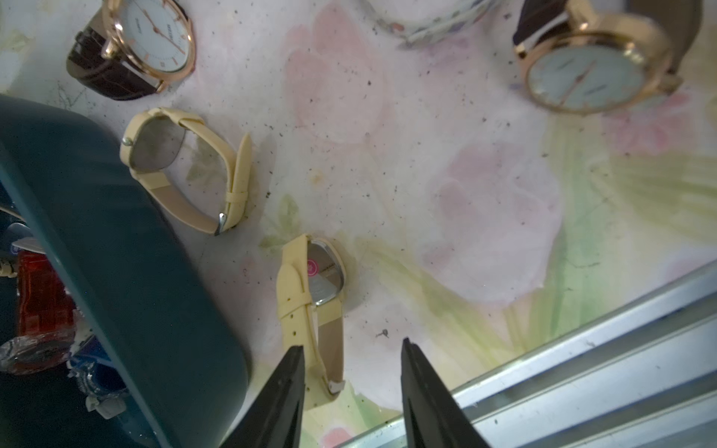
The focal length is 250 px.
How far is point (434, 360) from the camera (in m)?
0.141
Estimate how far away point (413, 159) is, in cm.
12.9
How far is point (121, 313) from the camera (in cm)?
11.1
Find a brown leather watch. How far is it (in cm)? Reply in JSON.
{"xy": [133, 50], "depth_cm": 12.2}
